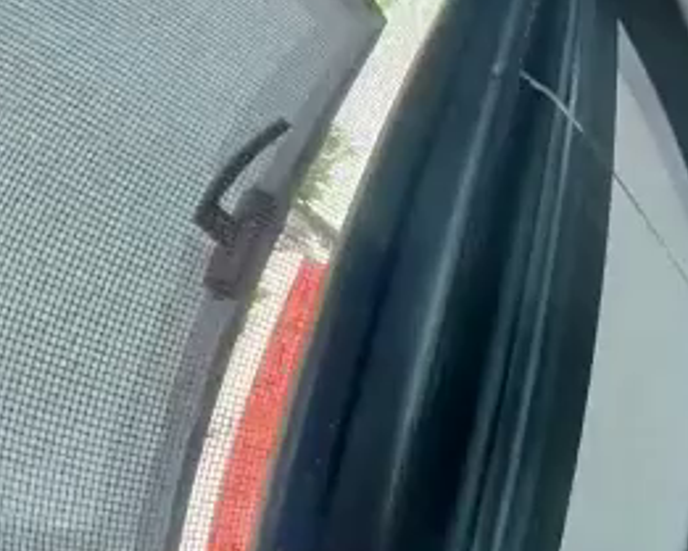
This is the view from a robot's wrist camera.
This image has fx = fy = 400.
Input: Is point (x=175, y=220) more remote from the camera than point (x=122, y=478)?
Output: Yes.
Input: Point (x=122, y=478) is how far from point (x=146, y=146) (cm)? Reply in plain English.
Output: Estimated: 29.1 cm.
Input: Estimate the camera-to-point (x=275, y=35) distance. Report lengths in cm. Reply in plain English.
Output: Estimated at 47.3 cm.
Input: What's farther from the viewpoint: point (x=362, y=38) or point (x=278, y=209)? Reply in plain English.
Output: My answer is point (x=362, y=38).
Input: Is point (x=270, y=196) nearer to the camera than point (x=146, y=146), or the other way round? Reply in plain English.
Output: Point (x=146, y=146) is the nearer one.
